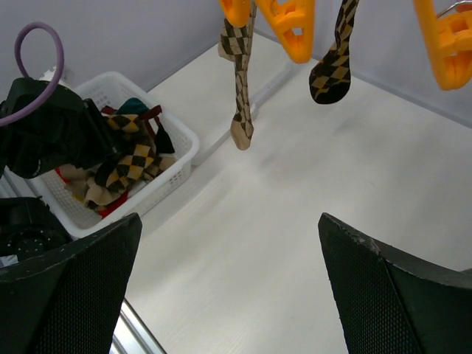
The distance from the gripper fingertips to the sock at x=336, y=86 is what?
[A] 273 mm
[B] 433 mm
B
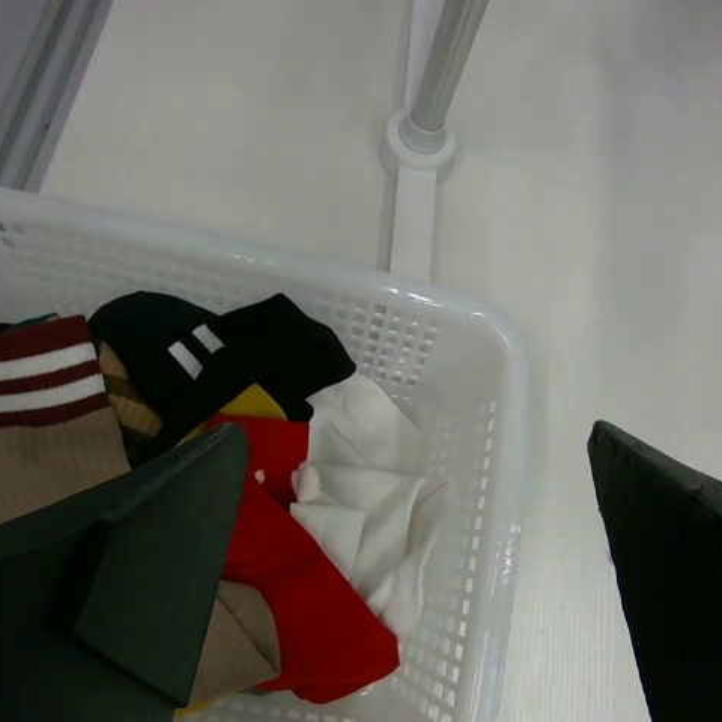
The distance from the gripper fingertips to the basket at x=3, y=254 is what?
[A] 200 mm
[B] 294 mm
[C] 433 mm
B
